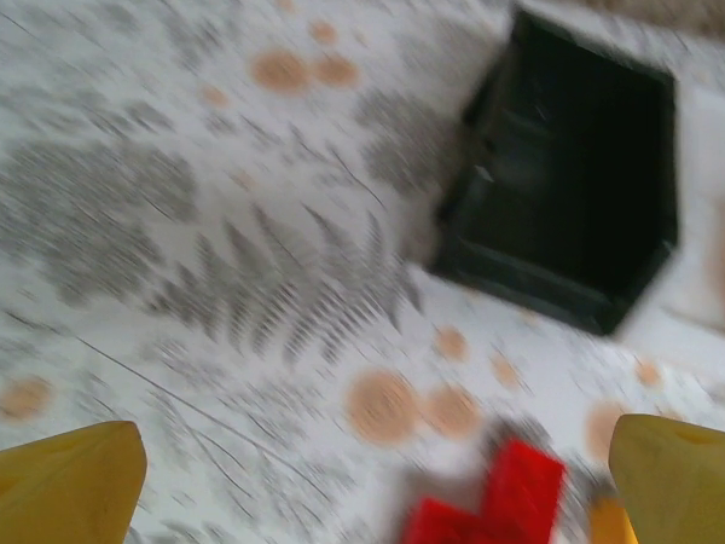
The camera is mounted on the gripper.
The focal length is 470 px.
Prompt: I need to know which is nearer the camera, the black container at pixel (569, 206) or point (79, 335).
Response: point (79, 335)

Prompt: Find the distance between point (697, 528) and the black container at pixel (569, 206). (in centimetres)
Response: 30.0

Prompt: Seen from the camera, which is farther off, point (624, 137) or point (697, 528)?
Response: point (624, 137)

Prompt: How far off is point (386, 120) from whoever took this picture, in centimetres?
Response: 33.8

Prompt: Depth check: which is nearer the camera, point (166, 347) or point (619, 84)?
Response: point (166, 347)

Prompt: What's the z-distance of point (363, 314) from the camera, in centimetres?
Response: 27.7

